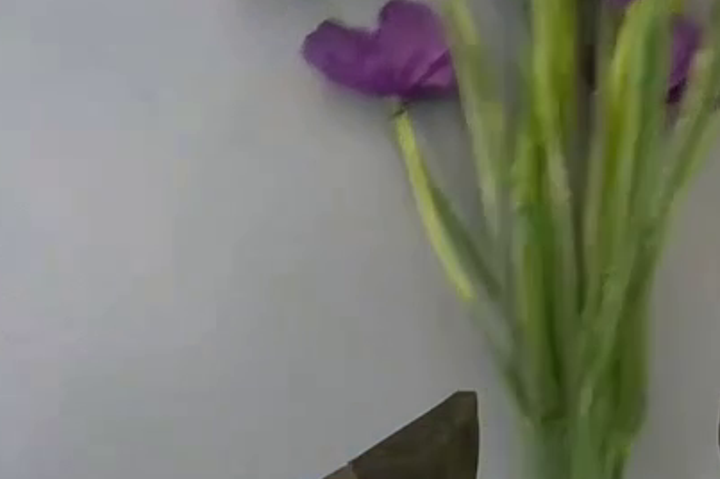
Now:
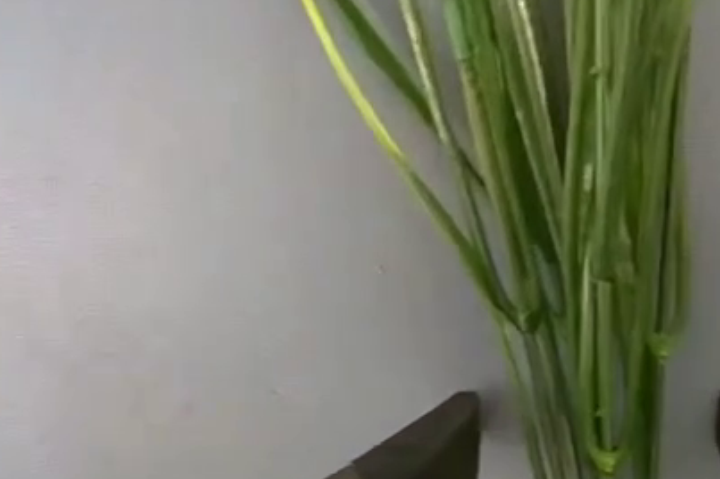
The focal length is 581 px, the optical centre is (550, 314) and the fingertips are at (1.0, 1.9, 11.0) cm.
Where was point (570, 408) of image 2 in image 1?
out of view
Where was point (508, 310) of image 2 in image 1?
[529, 410]
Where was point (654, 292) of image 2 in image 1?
[626, 406]
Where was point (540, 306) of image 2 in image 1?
[550, 411]
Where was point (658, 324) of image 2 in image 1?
[625, 426]
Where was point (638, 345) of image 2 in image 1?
[611, 449]
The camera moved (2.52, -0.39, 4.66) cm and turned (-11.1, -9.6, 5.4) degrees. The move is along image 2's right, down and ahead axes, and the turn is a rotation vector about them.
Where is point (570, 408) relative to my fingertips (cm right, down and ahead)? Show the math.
In image 1: out of view, so can't triangulate
Depth by eye ≈ 9.5 cm
Right of the camera = (x - centre x) · depth / focal length = (570 - 550) · 9.5 / 581 = 0.3 cm
Down from the camera = (y - centre y) · depth / focal length = (408 - 314) · 9.5 / 581 = 1.5 cm
From the fingertips = (right, down, depth) - fingertips = (0.3, 1.5, 9.5) - (1.0, 1.9, 11.0) = (-0.7, -0.4, -1.5) cm
Between the fingers? yes
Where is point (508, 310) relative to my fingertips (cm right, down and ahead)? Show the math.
In image 1: (529, 410)
Lens distortion: small
Without the rotation = (529, 410) rotated by (11.1, 9.6, -5.4) degrees = (630, 294)
Shift in x = 630 - 508 = 122 px
Pixels from centre = 630 - 550 = 80 px
Depth = (focal length · move right - pixels from centre · move ahead) / shift = (581 · 2.52 - 80 · 4.66) / 122 = (1464.12 - 372.8) / 122 = 1091.32 / 122 = 8.9 cm
Right of the camera = (x - centre x) · depth / focal length = (508 - 550) · 8.9 / 581 = -0.6 cm
Down from the camera = (y - centre y) · depth / focal length = (310 - 314) · 8.9 / 581 = -0.1 cm
From the fingertips = (right, down, depth) - fingertips = (-0.6, -0.1, 8.9) - (1.0, 1.9, 11.0) = (-1.6, -2.0, -2.1) cm
Between the fingers? no
